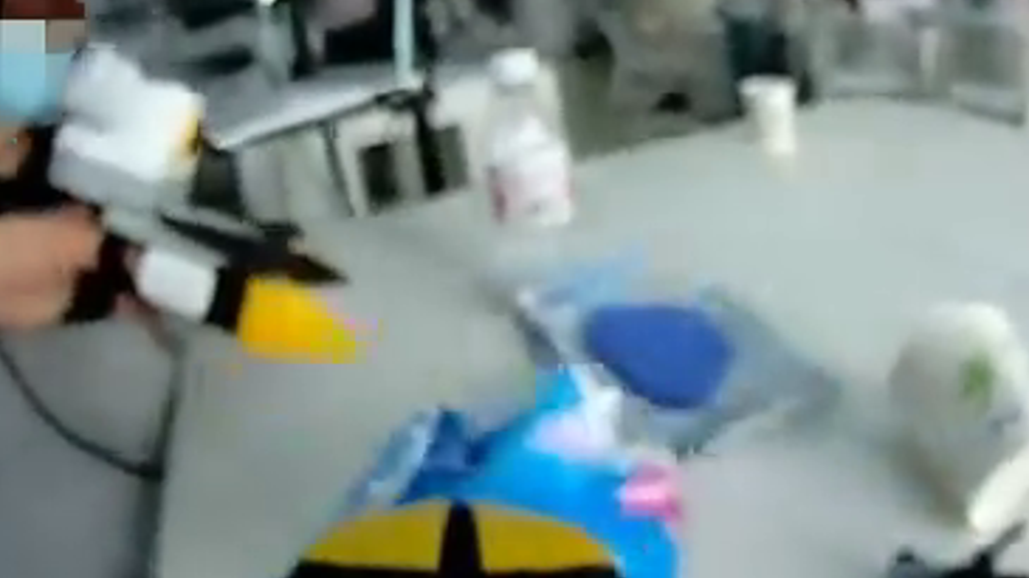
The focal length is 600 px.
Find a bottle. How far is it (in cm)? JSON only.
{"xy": [525, 142], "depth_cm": 39.4}
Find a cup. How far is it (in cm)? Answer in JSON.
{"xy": [771, 100], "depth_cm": 69.3}
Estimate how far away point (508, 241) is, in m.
0.423
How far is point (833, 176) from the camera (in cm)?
57.8
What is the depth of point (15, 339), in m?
0.282
